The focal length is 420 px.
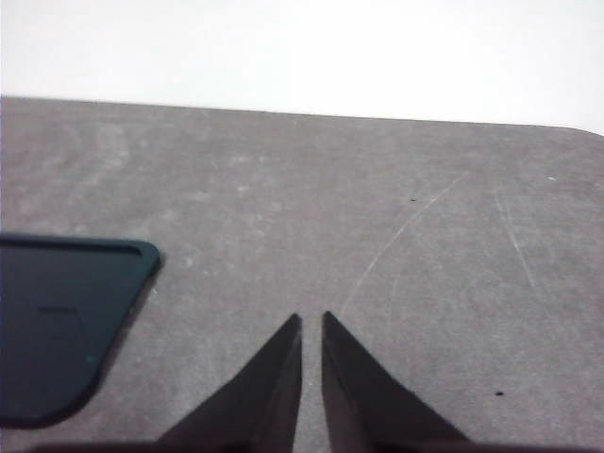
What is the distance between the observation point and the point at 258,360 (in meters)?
0.09

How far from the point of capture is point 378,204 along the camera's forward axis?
1.487ft

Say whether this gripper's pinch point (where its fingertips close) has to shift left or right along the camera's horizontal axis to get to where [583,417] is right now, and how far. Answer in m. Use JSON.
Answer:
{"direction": "right", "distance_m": 0.158}

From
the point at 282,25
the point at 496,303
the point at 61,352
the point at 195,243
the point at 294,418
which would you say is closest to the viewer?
the point at 294,418

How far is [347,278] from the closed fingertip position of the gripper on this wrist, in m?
0.22

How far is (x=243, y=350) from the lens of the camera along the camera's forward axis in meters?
0.27

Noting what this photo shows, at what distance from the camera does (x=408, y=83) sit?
66.6 cm

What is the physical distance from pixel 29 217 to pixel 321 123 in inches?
16.53

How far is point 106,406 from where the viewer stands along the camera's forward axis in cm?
23.4

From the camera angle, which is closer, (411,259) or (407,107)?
(411,259)

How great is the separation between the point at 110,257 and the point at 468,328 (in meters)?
0.28

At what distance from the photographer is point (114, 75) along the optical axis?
2.187ft

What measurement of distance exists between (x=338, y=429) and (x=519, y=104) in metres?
0.71

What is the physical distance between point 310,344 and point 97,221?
236 mm

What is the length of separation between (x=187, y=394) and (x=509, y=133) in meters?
0.64

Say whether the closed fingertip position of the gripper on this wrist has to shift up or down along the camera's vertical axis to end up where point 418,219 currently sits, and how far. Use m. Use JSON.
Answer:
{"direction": "up", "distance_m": 0.036}

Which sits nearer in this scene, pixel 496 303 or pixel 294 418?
pixel 294 418

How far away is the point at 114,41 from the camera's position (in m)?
0.64

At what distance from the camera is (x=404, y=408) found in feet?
0.24

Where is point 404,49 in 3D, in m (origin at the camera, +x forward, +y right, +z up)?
(0.639, 0.142, 0.263)

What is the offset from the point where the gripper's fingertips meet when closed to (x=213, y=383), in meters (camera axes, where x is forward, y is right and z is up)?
(0.127, -0.057, -0.063)

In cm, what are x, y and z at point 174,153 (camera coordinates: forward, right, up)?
(53.0, -16.8, 9.0)

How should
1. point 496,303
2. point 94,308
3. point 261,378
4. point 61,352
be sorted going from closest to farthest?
point 261,378
point 61,352
point 94,308
point 496,303

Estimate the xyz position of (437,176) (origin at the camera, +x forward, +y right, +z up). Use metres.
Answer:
(0.524, 0.157, 0.061)

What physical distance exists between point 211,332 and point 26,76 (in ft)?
2.03

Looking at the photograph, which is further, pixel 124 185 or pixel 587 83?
pixel 587 83

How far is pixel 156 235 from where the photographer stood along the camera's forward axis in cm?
37.5
